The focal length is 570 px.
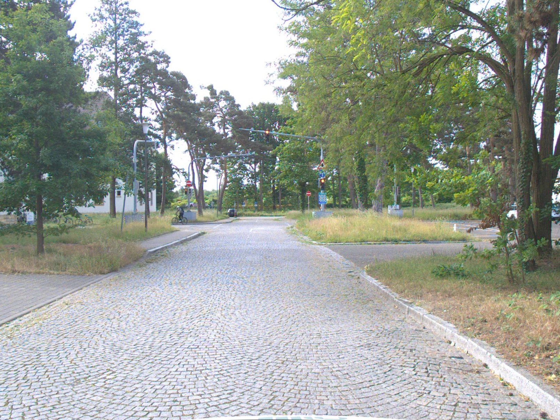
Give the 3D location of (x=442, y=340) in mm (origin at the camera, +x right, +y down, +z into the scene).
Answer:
(1930, 1467, 6728)

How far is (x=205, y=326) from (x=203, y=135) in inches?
2304

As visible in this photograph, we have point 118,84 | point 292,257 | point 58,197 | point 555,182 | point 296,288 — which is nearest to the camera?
point 296,288

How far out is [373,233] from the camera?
24833mm

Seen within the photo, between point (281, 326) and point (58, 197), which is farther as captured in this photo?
point (58, 197)

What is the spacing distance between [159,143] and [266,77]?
45032 millimetres

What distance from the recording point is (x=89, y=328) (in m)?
7.27

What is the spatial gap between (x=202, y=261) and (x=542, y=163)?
908 cm

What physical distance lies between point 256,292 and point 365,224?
1813 cm

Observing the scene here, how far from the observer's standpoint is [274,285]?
36.8 ft

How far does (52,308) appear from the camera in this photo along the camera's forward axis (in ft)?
31.2

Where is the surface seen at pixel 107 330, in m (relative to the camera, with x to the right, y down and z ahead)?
(-2.22, 1.48, 7.26)

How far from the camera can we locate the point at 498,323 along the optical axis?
651 centimetres

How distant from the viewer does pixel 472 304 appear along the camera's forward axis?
7946 mm

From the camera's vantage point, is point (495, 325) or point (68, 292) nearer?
point (495, 325)

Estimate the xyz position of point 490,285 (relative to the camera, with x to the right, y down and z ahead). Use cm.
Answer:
(347, 119, 937)

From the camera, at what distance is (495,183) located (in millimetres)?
9503

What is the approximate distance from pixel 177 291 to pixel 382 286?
12.7 ft

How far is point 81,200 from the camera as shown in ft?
56.9

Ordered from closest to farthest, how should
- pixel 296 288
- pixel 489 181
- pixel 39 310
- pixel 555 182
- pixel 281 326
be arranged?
pixel 281 326 → pixel 489 181 → pixel 39 310 → pixel 296 288 → pixel 555 182

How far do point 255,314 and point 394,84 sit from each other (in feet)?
20.5

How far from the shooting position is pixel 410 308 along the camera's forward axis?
8.67 m

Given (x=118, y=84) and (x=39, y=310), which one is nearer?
(x=39, y=310)
